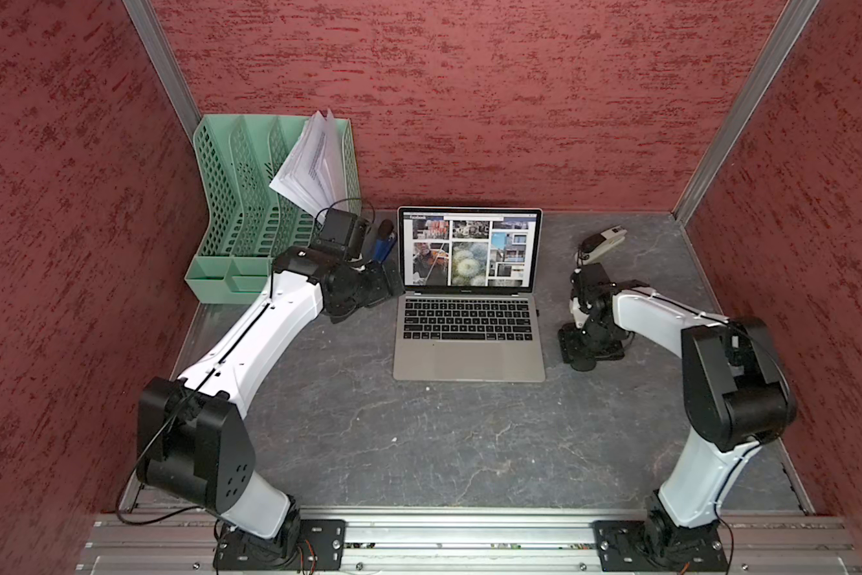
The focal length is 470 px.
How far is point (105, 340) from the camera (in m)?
0.788
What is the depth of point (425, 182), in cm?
119.5
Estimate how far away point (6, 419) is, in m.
0.609
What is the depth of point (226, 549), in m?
0.746
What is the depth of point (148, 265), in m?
0.898
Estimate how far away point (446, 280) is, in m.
1.047
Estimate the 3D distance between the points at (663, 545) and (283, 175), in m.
0.880
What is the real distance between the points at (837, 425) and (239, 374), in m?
0.946
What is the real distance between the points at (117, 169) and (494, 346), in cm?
77.5
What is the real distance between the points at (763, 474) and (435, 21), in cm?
101.9
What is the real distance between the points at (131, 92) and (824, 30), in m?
1.242
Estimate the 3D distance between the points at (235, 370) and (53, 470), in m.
0.464
